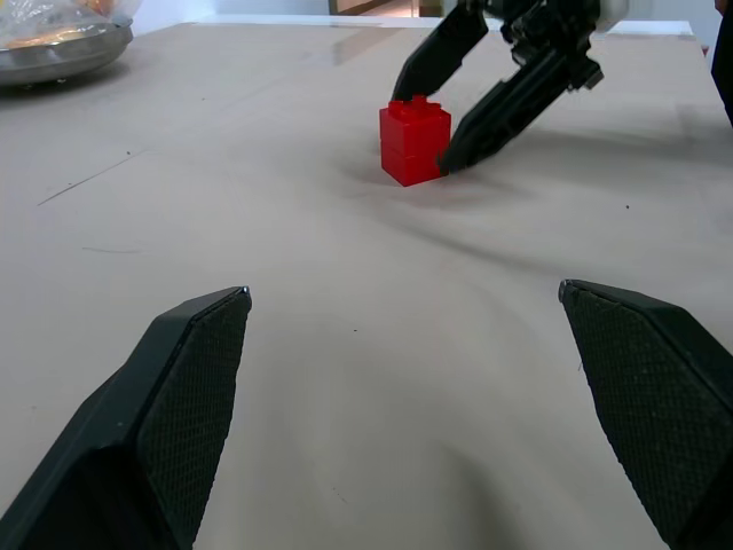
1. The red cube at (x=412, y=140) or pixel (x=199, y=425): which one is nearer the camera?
It looks like pixel (x=199, y=425) is nearer.
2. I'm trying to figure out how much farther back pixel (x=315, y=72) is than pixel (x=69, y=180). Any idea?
That's about 179 mm.
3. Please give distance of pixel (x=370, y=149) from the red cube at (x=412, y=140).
The distance is about 66 mm.
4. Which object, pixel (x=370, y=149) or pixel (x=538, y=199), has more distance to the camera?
The more distant is pixel (x=370, y=149).
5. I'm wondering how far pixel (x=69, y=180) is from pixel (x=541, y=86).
Around 303 mm, point to point.
